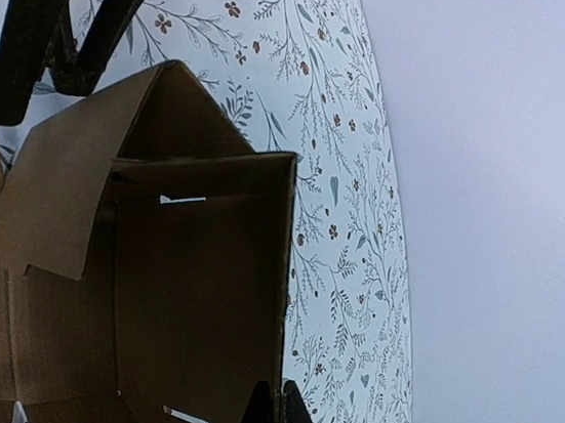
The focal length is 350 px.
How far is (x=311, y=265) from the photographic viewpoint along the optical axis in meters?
0.325

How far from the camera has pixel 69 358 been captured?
0.144 m

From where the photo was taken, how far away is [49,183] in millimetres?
95

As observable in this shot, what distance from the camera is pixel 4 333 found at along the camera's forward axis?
119mm

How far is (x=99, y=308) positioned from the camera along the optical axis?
0.163 meters

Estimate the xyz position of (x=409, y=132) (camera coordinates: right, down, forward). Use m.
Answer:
(0.200, -0.124, 0.515)

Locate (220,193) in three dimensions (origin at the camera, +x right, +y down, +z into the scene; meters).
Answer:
(-0.024, -0.007, 0.136)

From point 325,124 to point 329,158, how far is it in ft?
0.120

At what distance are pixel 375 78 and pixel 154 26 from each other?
39.1 centimetres

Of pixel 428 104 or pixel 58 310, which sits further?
pixel 428 104

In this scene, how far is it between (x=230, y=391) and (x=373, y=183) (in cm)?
37.7

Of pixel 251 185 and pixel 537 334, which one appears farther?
pixel 537 334

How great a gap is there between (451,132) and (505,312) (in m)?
0.303

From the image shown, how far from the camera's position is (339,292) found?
36.7 cm

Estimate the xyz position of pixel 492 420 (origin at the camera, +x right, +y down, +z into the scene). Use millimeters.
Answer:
(411, 401, 509)

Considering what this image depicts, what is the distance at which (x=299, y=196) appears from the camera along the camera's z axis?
0.316 metres

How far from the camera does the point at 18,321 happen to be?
12.6 cm

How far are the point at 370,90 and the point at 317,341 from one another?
0.352 metres

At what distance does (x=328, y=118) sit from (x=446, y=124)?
8.93 inches

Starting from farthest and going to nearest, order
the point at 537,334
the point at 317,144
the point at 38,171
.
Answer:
the point at 537,334 → the point at 317,144 → the point at 38,171

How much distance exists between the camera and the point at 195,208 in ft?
0.479

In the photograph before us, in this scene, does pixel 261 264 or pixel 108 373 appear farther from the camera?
pixel 108 373

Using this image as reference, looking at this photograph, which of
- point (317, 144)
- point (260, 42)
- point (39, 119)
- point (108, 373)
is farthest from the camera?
point (317, 144)
